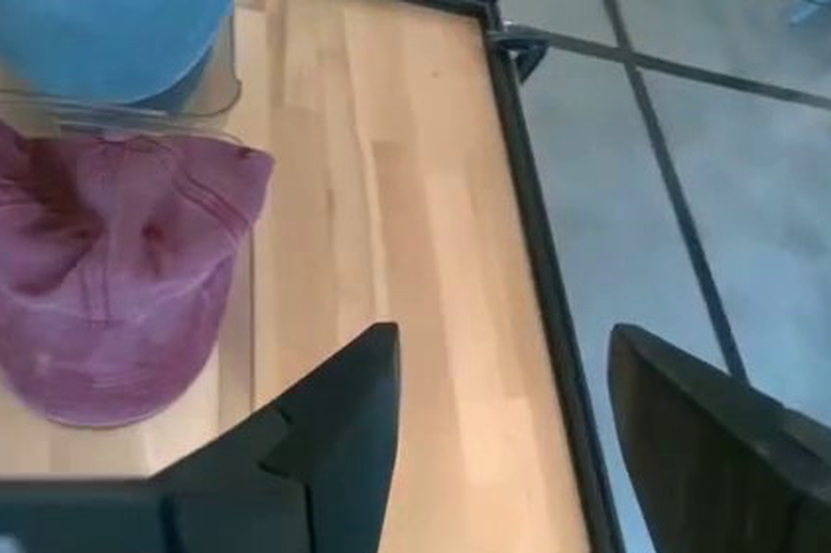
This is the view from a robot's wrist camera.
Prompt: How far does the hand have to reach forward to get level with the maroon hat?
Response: 8 inches

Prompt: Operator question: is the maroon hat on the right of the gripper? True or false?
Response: False

